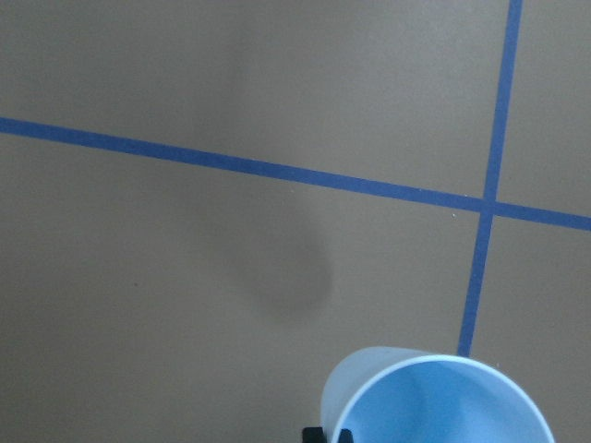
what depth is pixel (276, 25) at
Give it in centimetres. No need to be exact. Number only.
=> 31
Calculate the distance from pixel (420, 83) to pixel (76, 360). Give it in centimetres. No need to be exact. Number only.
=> 30
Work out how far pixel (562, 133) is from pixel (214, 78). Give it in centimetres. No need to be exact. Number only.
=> 25
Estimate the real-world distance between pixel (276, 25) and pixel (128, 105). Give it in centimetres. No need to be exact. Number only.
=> 11
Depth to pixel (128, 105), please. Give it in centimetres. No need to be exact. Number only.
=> 30
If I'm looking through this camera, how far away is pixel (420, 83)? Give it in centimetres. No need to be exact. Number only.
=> 32
